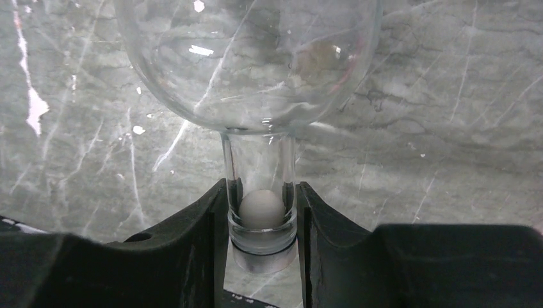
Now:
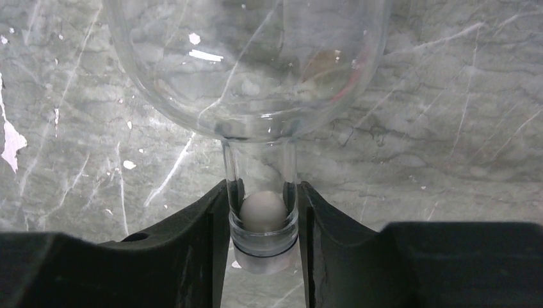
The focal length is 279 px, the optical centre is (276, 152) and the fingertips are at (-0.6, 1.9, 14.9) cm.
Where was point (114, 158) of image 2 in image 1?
[125, 123]
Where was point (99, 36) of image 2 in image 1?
[111, 4]
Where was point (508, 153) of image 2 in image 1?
[511, 119]
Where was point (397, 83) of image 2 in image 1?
[395, 45]
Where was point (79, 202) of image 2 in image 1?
[94, 166]
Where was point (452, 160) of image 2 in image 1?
[452, 127]
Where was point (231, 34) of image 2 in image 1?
out of view
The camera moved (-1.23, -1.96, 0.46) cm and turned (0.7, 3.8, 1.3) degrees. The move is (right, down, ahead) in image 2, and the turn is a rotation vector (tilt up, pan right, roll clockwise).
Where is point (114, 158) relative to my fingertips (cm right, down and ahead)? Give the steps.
In image 1: (125, 123)
Lens distortion: small
Corrected for the turn = (125, 123) rotated by (-0.7, -3.8, -1.3) degrees = (100, 129)
Parallax in y = 129 - 158 = -29 px
Pixels from centre = 129 - 152 = -23 px
Depth = (focal length · move down - pixels from centre · move ahead) / parallax = (279 · (-1.96) - (-23) · 0.46) / (-29) = (-546.84 - (-10.58)) / (-29) = -536.26 / (-29) = 18.5 cm
Right of the camera ≈ -10.9 cm
Down from the camera ≈ 0.4 cm
Offset = (right, down, depth) - fingertips = (-10.9, 0.4, 18.5) - (-0.6, 1.9, 14.9) = (-10.3, -1.5, 3.6) cm
Is that point where the fingertips would close? no
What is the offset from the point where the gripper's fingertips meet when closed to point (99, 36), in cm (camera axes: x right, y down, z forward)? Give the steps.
In image 1: (111, 4)
Lens distortion: small
Corrected for the turn = (111, 4) rotated by (-0.7, -3.8, -1.3) degrees = (83, 6)
Parallax in y = 6 - 36 = -30 px
Pixels from centre = 6 - 152 = -146 px
Depth = (focal length · move down - pixels from centre · move ahead) / parallax = (279 · (-1.96) - (-146) · 0.46) / (-30) = (-546.84 - (-67.16)) / (-30) = -479.68 / (-30) = 16.0 cm
Right of the camera ≈ -10.3 cm
Down from the camera ≈ -6.7 cm
Offset = (right, down, depth) - fingertips = (-10.3, -6.7, 16.0) - (-0.6, 1.9, 14.9) = (-9.7, -8.6, 1.1) cm
Is that point where the fingertips would close? no
